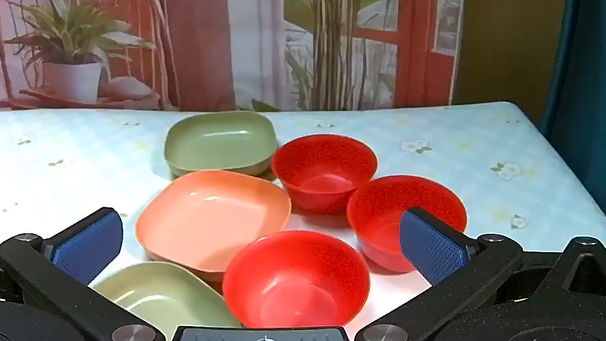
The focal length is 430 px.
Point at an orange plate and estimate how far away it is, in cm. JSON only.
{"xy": [205, 214], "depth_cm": 46.5}
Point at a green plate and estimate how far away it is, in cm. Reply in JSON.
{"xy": [237, 139], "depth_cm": 60.3}
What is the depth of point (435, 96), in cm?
71.1
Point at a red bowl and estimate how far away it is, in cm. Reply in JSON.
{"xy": [288, 279], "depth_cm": 36.7}
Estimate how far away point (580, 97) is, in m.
0.486
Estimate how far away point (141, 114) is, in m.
0.712
